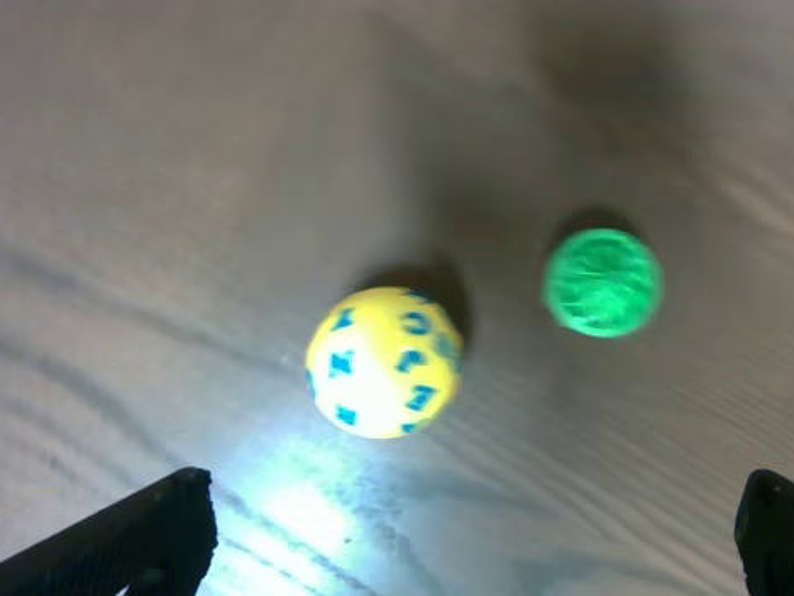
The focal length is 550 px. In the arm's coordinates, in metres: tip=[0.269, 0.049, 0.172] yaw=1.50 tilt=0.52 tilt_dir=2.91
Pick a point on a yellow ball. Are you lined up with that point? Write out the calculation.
Yellow ball: pixel (383, 354)
Where the gripper would land: (435, 405)
Gap right in the image ≈ -0.021 m
Gap up in the image ≈ 0.021 m
Image right, in the arm's axes = (cos(yaw), sin(yaw)) = (cos(1.50), sin(1.50)) = (0.071, 0.997)
Image up, in the arm's axes = (-sin(yaw), cos(yaw)) = (-0.997, 0.071)
Move = gap right · image right + gap up · image up = -0.021 · (0.071, 0.997) + 0.021 · (-0.997, 0.071) = (-0.022, -0.019) m
Goal = tip + move = (0.269, 0.049) + (-0.022, -0.019) = (0.247, 0.030) m
Distance to move = √((-0.022)² + (-0.019)²) = 0.029 m
Lined up (within 0.02 m)? 0.029 ≥ 0.02, so no
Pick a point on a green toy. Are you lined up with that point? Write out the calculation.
Green toy: pixel (605, 271)
Where the gripper would land: (435, 405)
Gap right in the image ≈ 0.080 m
Gap up in the image ≈ 0.060 m
Image right, in the arm's axes = (cos(yaw), sin(yaw)) = (cos(1.50), sin(1.50)) = (0.071, 0.997)
Image up, in the arm's axes = (-sin(yaw), cos(yaw)) = (-0.997, 0.071)
Move = gap right · image right + gap up · image up = 0.080 · (0.071, 0.997) + 0.060 · (-0.997, 0.071) = (-0.054, 0.084) m
Goal = tip + move = (0.269, 0.049) + (-0.054, 0.084) = (0.215, 0.133) m
Distance to move = √((-0.054)² + 0.084²) = 0.100 m
Lined up (within 0.02 m)? 0.100 ≥ 0.02, so no
